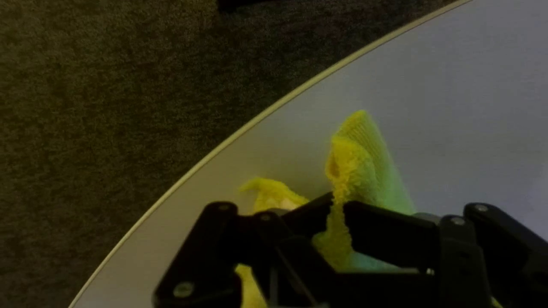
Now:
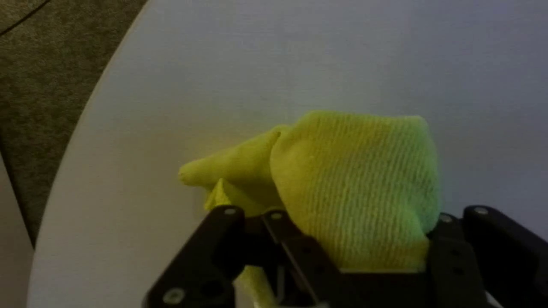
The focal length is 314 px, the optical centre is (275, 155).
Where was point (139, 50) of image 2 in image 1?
[138, 246]
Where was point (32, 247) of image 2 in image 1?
out of view
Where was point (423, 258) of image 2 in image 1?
on the gripper
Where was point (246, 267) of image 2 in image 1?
on the gripper
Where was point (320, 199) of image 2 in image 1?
out of view
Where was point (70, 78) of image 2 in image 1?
out of view
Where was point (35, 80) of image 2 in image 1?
out of view
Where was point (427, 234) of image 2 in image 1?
on the gripper
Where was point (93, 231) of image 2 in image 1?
out of view
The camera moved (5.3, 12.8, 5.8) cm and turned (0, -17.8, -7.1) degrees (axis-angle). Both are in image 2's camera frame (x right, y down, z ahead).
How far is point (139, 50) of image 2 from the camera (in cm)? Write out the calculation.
Match in image 1: (138, 246)
Lens distortion: small
With the camera's turn undone = (138, 246) rotated by (0, 17.8, 7.1) degrees = (234, 228)
Parallax in y = 228 - 50 = 178 px
Pixels from centre = 228 - 155 = 73 px
Depth = (focal length × move down - pixels from centre × move ahead) / parallax = (314 × 12.8 - 73 × 5.8) / 178 = (4019.2 - 423.4) / 178 = 3595.8 / 178 = 20.2 cm
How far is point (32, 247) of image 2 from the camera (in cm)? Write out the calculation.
Match in image 1: out of view, so can't triangulate
Depth by eye ≈ 150.7 cm
